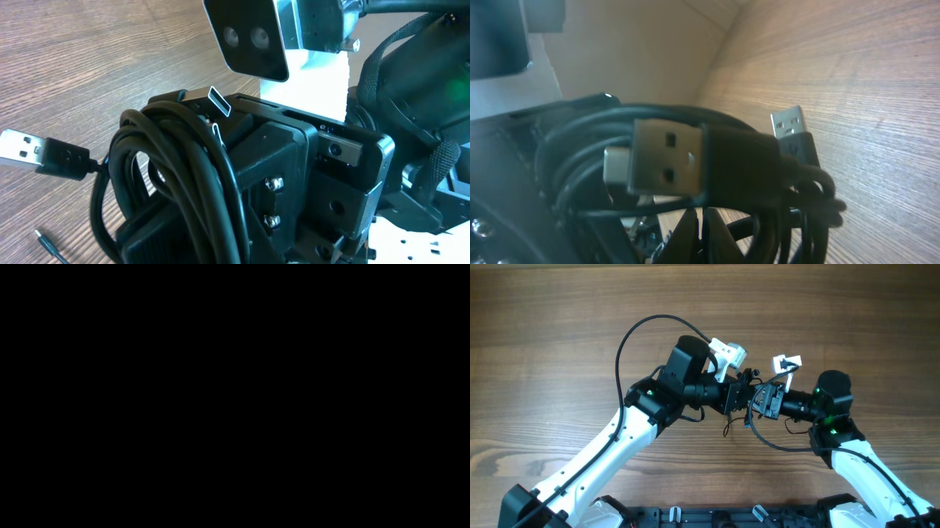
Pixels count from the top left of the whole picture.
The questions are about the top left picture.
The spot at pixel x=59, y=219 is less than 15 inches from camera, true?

Yes.

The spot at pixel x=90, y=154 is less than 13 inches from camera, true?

Yes.

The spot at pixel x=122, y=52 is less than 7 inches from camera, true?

No.

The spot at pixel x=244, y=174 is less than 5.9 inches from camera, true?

Yes.

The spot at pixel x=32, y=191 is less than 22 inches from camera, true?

Yes.

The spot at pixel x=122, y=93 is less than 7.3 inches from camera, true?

No.

